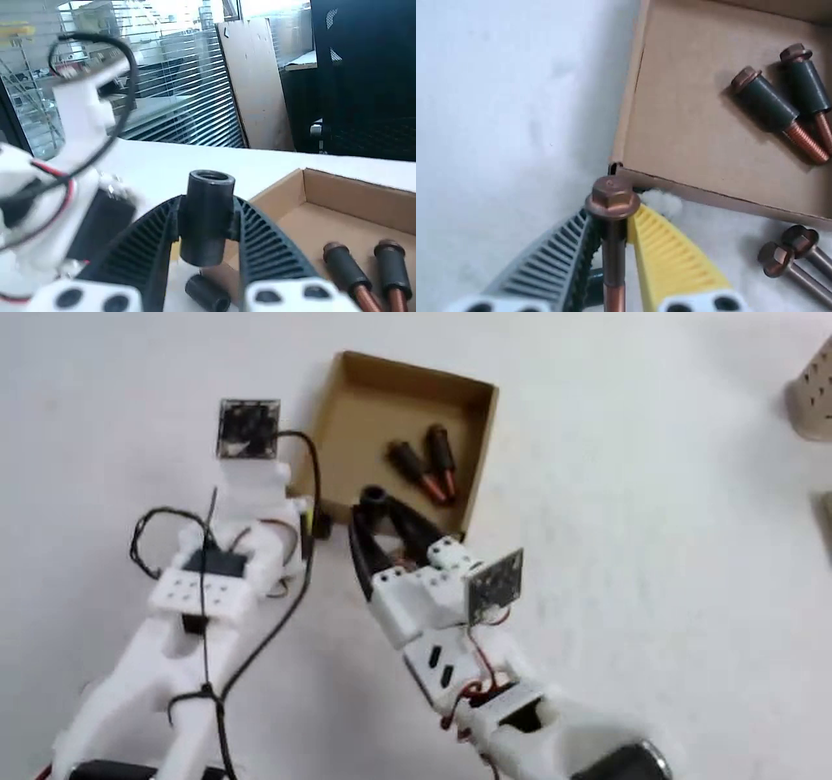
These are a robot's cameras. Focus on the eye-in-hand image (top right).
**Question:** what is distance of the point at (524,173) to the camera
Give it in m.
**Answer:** 0.182 m from the camera.

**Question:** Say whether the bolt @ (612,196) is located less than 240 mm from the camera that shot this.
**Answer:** yes

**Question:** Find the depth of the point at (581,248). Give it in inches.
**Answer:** About 3.8 in from the camera.

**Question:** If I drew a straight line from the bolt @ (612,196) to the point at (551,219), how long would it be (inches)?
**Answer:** About 3.1 in apart.

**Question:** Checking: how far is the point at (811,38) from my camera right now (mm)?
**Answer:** Somewhere near 219 mm.

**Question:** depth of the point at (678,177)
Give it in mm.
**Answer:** Looks like 183 mm.

